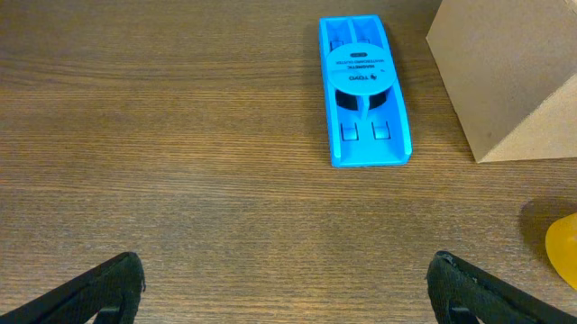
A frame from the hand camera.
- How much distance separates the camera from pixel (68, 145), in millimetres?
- 224 mm
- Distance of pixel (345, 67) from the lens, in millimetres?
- 215 mm
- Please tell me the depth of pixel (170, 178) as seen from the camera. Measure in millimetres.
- 207 mm
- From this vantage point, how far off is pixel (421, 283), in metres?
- 0.168 m
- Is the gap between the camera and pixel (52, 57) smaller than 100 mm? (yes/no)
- no
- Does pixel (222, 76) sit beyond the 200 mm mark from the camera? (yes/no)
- yes
